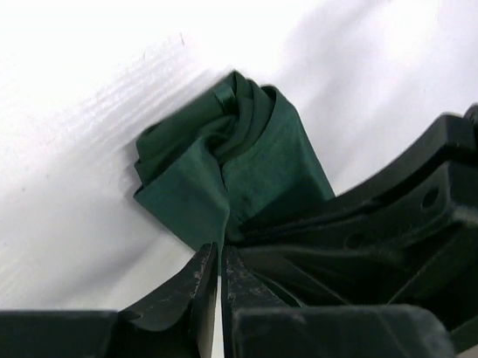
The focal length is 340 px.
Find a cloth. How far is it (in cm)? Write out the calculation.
Position in the image: (231, 161)
Edge pixels: (138, 202), (301, 126)
Size in pixels = √((301 − 138)² + (202 − 126)²) = 180 px
Real size ≈ 9.3 cm
Distance = focal length × real size ÷ size in pixels = 340 × 9.3 ÷ 180 = 17.6 cm
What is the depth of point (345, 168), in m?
0.246
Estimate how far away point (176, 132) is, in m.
0.160
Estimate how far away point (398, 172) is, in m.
0.133
